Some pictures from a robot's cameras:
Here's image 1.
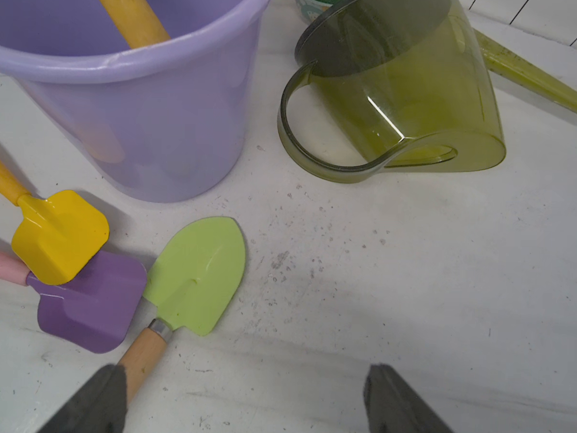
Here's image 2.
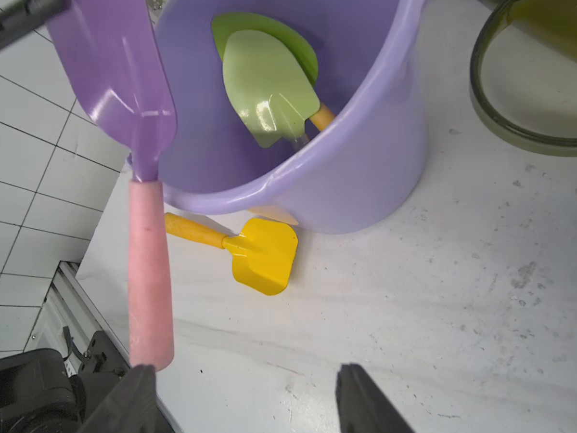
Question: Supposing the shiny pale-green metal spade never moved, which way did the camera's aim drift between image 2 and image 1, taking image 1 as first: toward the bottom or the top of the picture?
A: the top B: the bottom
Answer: B

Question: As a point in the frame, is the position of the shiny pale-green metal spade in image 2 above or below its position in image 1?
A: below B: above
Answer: B

